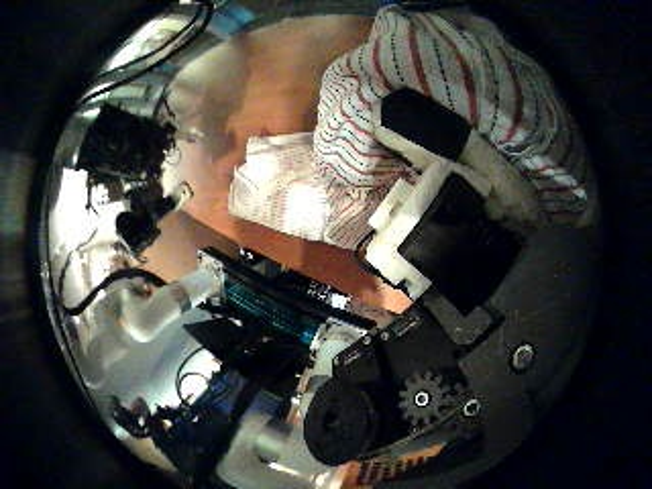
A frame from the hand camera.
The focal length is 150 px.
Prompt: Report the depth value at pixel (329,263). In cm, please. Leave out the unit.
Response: 26.2

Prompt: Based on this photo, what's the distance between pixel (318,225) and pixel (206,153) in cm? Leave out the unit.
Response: 34.2

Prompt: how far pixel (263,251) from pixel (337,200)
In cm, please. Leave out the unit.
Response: 18.1

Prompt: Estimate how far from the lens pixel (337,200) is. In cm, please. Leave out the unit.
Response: 20.8

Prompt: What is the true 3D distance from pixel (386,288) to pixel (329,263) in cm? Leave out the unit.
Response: 10.7

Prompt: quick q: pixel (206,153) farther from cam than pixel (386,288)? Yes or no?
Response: yes

